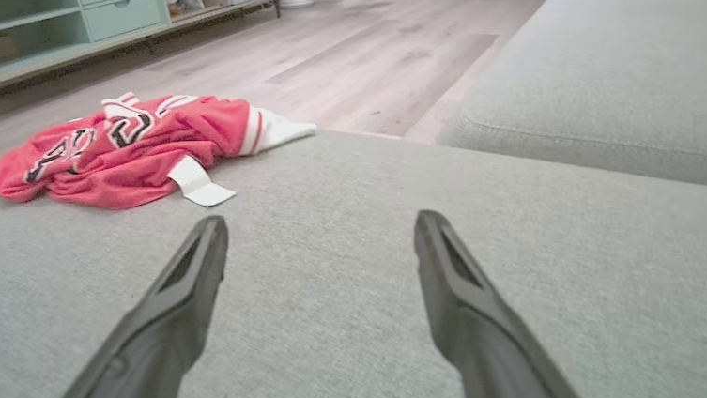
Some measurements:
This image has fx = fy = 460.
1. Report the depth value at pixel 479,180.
Estimated at 34.4 centimetres.
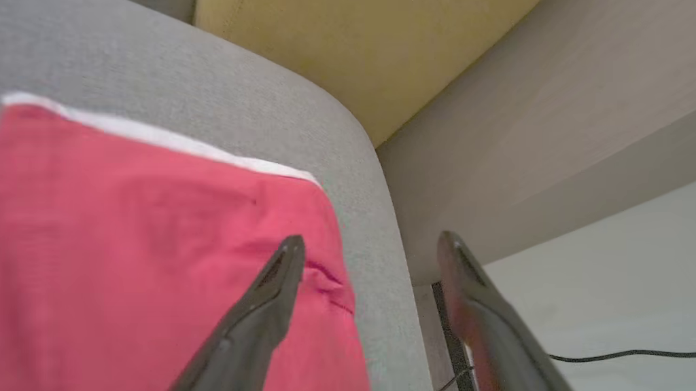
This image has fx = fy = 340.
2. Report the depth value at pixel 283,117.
Estimated at 27.9 centimetres.
